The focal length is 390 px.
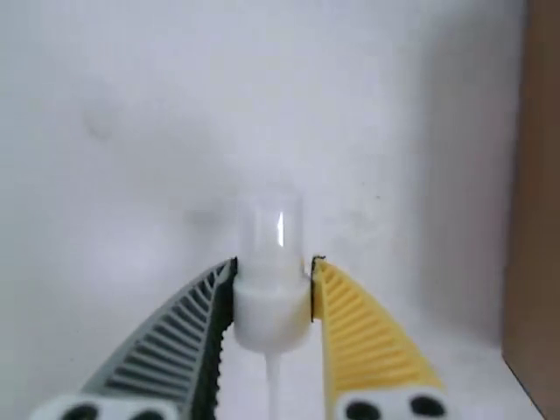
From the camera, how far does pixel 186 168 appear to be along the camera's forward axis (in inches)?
6.01

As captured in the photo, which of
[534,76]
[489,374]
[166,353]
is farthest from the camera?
[489,374]

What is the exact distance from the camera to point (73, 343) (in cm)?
17.8

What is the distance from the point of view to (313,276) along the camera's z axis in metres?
0.12

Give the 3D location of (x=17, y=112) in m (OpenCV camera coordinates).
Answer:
(-0.101, -0.038, 0.152)

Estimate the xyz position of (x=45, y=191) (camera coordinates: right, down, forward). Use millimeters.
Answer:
(-95, -8, 160)

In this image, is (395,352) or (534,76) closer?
(395,352)

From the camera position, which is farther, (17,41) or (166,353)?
(17,41)

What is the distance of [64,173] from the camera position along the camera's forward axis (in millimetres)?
157

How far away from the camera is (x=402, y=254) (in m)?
0.16

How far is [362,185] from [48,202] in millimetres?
126

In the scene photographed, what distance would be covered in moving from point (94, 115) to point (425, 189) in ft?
0.42

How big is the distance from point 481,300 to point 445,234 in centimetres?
3.4

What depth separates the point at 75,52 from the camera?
0.470ft

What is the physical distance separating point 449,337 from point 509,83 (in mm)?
104

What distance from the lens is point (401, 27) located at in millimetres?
134

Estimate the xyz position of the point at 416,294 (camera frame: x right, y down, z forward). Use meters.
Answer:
(0.056, 0.034, 0.164)

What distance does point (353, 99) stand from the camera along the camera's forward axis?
142mm

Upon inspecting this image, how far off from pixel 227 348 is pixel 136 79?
0.12 meters

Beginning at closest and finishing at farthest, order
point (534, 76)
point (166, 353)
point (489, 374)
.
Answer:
point (166, 353), point (534, 76), point (489, 374)

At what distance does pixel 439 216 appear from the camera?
15.4cm

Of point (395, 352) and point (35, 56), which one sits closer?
point (395, 352)

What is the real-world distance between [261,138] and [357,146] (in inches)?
1.42
